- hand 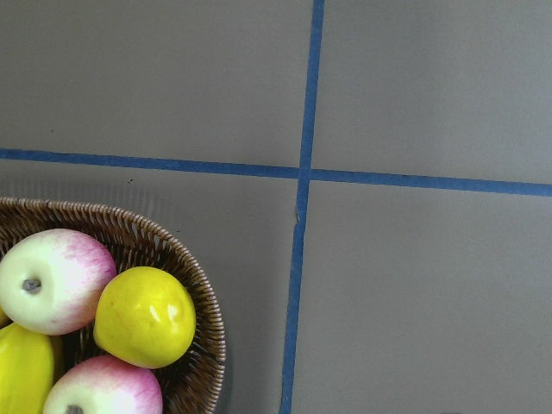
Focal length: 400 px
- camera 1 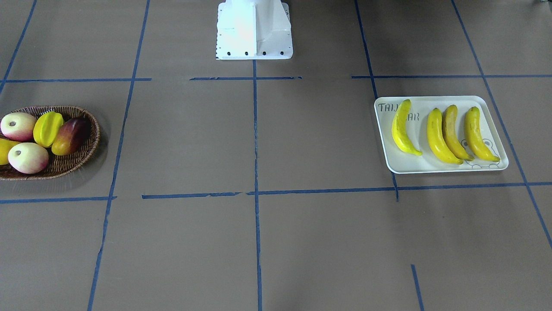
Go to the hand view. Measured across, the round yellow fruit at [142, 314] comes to 7 centimeters.
